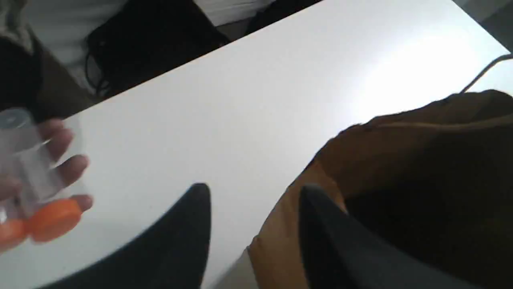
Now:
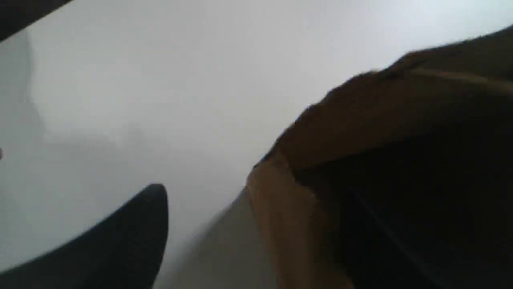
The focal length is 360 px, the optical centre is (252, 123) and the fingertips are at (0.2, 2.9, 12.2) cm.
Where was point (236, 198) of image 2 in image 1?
[240, 256]
